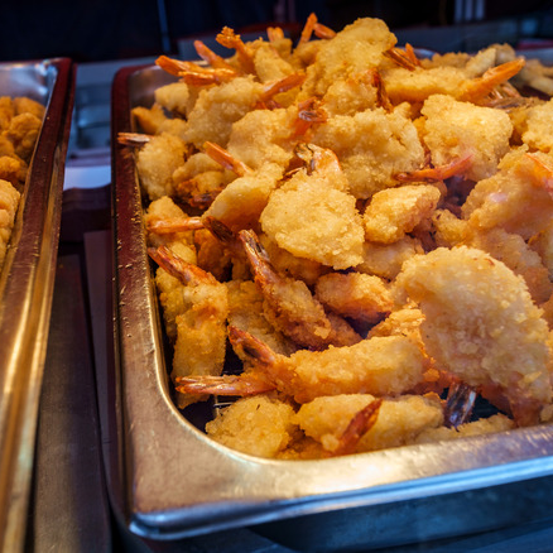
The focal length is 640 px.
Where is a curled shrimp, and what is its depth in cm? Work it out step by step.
Location: (317, 370)
Edge pixels: (176, 380), (423, 365)
Size in pixels = √((423 - 176)² + (380 - 365)²) = 247 px
True size ≈ 10.4 cm
Distance = focal length · true size / size in pixels = 640 · 10.4 / 247 = 26.9 cm
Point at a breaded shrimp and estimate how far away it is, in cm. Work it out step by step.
Location: (482, 325)
Edge pixels: (426, 254), (546, 405)
Size in pixels = √((546 - 426)² + (405 - 254)²) = 193 px
True size ≈ 7.6 cm
Distance = focal length · true size / size in pixels = 640 · 7.6 / 193 = 25.2 cm
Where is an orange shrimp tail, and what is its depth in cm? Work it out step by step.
Location: (224, 384)
Edge pixels: (174, 385), (273, 385)
Size in pixels = 273 - 174 = 99 px
True size ≈ 4.3 cm
Distance = focal length · true size / size in pixels = 640 · 4.3 / 99 = 27.8 cm
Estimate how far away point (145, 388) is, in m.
0.25
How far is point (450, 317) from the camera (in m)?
0.26
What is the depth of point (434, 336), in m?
0.26
